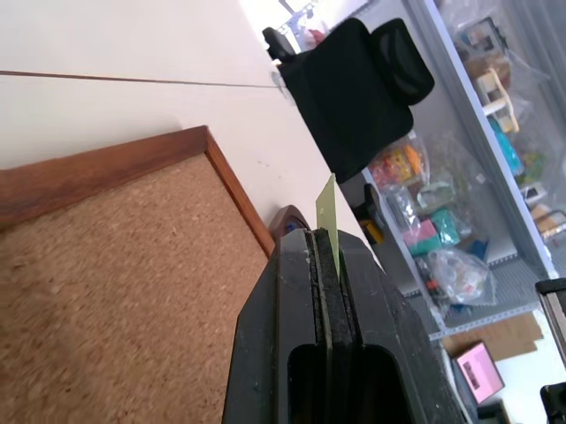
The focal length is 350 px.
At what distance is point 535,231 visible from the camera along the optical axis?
1381 millimetres

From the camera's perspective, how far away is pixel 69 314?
11.6 centimetres

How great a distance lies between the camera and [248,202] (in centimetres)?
26.3

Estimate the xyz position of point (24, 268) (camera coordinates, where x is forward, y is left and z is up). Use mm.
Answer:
(110, 83, -17)

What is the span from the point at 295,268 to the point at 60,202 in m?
0.105

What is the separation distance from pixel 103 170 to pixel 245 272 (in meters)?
0.105

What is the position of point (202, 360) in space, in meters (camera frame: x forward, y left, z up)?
(0.159, 0.037, -0.067)

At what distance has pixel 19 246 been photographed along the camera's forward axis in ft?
0.365

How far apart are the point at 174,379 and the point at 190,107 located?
204 millimetres

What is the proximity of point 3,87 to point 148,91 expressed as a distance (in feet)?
0.325

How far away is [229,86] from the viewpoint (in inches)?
14.58

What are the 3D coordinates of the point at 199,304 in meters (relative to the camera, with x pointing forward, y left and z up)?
(0.173, 0.041, -0.045)

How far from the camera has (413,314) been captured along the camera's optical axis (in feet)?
0.212

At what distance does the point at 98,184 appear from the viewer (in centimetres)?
14.9

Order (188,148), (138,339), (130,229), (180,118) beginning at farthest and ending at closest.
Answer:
(180,118) → (188,148) → (130,229) → (138,339)

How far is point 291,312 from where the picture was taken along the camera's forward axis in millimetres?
62

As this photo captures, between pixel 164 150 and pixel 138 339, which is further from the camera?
pixel 164 150

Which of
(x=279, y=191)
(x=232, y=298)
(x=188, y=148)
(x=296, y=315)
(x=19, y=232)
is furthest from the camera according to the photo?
(x=279, y=191)

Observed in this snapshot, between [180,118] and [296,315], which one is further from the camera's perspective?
[180,118]

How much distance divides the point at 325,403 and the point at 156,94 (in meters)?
0.234

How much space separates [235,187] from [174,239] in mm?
87

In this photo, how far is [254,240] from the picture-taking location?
0.822 ft

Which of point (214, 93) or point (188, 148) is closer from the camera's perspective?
point (188, 148)
